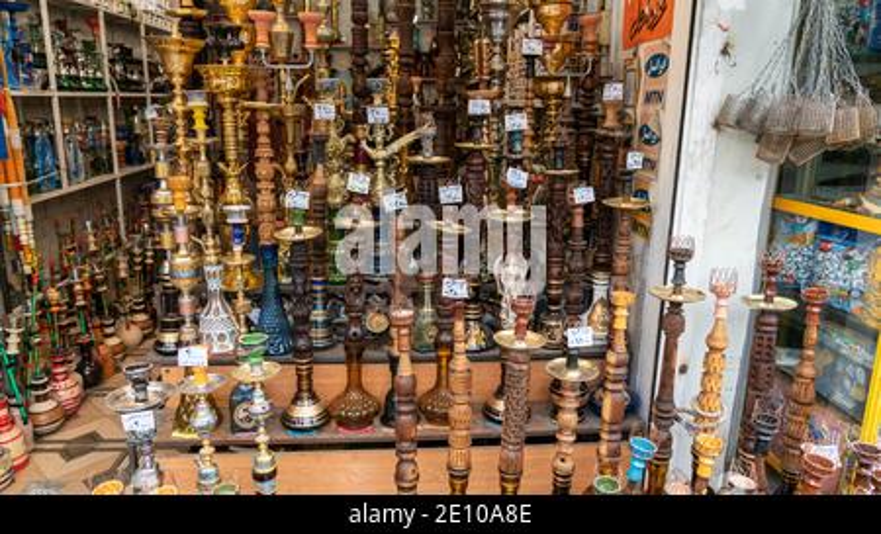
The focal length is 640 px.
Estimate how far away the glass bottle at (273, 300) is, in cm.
192.0
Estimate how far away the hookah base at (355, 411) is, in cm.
178.6
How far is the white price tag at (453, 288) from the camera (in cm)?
145.6
